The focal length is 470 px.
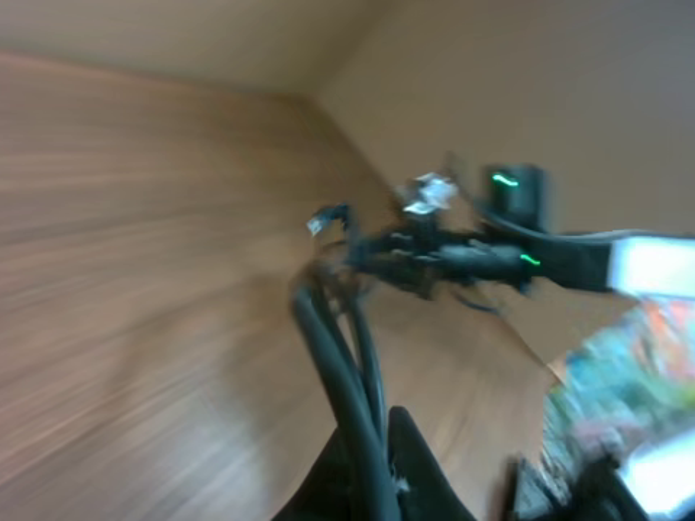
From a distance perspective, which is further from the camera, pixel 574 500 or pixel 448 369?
pixel 448 369

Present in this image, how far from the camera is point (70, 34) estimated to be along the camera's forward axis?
542 mm

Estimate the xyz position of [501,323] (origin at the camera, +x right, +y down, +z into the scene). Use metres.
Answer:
(0.320, 0.130, 0.952)

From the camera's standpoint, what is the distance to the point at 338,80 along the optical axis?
1.03 metres

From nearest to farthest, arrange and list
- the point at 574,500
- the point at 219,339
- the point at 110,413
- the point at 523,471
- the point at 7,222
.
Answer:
the point at 110,413 → the point at 7,222 → the point at 219,339 → the point at 574,500 → the point at 523,471

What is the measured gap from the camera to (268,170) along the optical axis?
697mm

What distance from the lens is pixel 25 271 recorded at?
359mm

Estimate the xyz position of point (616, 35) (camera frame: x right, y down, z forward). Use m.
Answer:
(0.467, -0.392, 0.778)

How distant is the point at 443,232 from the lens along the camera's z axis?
0.49 metres

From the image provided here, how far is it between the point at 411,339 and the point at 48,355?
0.45 m

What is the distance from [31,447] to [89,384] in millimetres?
54

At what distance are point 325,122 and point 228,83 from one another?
249 mm

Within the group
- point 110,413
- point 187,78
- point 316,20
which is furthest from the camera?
point 316,20

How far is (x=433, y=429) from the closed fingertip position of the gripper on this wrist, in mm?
513

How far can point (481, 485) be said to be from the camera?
1.840 feet

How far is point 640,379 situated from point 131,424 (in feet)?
8.29

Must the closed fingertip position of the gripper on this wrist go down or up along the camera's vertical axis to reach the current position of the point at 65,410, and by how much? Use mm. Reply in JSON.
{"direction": "down", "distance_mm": 64}

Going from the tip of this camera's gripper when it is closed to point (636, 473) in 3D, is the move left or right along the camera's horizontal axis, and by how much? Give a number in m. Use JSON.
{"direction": "right", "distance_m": 0.274}

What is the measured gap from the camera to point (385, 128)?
3.284 ft

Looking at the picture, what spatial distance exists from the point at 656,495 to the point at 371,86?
86.4 cm

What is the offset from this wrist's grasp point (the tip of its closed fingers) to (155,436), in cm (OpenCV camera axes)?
(-14.2, 9.2, 24.8)

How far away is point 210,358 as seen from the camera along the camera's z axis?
16.52 inches

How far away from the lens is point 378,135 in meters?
1.01

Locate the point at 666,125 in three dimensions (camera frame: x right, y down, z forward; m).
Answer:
(0.552, -0.235, 0.768)

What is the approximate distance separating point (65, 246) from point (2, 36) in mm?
267

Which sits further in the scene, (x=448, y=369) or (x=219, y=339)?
(x=448, y=369)

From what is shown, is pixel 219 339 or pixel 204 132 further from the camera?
pixel 204 132
